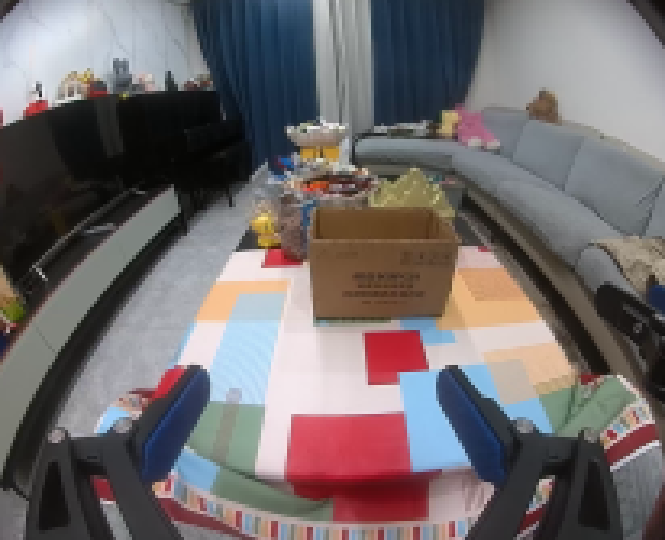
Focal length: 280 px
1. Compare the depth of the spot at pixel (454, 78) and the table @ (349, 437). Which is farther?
spot at pixel (454, 78)
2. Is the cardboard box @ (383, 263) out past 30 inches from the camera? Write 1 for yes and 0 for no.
0
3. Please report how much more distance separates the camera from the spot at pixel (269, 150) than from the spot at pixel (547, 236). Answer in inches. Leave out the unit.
69.2
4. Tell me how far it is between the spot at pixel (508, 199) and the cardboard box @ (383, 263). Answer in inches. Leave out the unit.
47.2
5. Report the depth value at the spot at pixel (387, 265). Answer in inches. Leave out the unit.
16.5
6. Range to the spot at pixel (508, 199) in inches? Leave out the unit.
47.2
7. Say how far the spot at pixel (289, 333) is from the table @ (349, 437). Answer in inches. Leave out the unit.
8.3
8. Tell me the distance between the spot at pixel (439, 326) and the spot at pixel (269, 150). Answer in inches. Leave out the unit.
107.2
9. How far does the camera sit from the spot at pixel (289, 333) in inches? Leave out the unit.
18.2
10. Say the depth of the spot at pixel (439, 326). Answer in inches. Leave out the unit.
18.1
